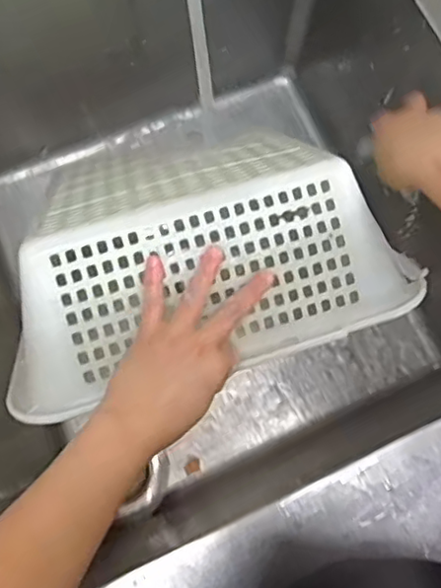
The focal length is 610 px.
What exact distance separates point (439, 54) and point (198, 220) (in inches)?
12.16

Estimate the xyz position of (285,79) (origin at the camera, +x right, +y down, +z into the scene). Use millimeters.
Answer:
(103, -338, 927)

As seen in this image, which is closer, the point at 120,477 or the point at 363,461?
the point at 120,477

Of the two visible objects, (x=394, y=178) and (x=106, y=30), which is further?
(x=106, y=30)

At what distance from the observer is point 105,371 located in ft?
1.53

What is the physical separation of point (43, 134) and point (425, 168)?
563 millimetres

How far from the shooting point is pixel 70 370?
466mm

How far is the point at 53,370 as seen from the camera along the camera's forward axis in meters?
0.47

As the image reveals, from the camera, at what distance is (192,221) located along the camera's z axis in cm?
45.7

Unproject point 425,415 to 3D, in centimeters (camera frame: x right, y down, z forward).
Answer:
(25.6, 14.9, 78.0)

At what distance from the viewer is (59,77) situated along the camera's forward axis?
0.76 meters

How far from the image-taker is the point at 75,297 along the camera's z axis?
454mm

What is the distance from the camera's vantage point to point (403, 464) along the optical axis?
46.3 centimetres

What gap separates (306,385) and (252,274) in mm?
395

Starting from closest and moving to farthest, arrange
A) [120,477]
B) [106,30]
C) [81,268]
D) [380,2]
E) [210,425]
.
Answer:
[120,477] → [81,268] → [380,2] → [106,30] → [210,425]

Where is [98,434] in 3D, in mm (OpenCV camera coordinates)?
(-75, 85, 389)

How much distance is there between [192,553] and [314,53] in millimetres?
660

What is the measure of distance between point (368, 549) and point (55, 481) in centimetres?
22.4

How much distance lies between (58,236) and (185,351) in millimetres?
132

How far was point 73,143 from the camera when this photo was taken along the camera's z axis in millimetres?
878

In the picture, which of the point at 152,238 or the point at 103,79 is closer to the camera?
the point at 152,238

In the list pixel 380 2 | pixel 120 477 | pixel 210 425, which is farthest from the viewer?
pixel 210 425

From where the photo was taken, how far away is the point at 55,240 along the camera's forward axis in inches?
17.89
